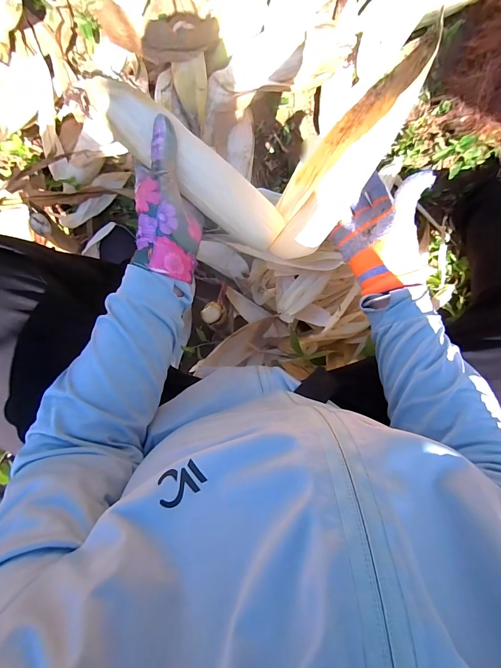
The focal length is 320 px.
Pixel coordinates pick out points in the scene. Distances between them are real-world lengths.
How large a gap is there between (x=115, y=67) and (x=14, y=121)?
0.235m

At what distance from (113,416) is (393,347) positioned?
11.48 inches

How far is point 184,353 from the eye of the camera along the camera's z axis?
69.3 cm

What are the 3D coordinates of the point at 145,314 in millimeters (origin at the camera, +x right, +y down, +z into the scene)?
(-105, -19, 316)

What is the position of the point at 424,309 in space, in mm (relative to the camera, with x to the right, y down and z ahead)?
(177, -25, 324)

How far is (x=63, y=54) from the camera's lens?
2.043 ft

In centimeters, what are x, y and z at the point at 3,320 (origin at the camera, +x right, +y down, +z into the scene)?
(-22.4, -1.2, 28.7)

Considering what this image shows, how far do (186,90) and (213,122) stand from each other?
2.67 inches

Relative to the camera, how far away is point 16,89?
65.1cm

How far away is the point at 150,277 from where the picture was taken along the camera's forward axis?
317mm

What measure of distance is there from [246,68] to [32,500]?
0.734 m

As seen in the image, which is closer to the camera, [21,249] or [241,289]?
[21,249]

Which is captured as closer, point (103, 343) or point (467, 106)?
point (103, 343)

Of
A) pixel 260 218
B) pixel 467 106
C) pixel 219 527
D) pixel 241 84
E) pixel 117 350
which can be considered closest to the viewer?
pixel 219 527

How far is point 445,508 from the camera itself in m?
0.155

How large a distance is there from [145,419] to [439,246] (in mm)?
632

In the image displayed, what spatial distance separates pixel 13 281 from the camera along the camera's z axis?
0.983ft

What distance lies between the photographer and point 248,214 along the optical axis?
0.361 m

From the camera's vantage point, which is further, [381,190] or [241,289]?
[241,289]

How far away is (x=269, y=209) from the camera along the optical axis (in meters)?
0.362

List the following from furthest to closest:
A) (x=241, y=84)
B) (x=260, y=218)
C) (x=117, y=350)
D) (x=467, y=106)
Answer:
(x=241, y=84) > (x=467, y=106) > (x=260, y=218) > (x=117, y=350)

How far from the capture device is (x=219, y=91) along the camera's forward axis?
1.930 ft

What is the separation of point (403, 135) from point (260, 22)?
329 millimetres
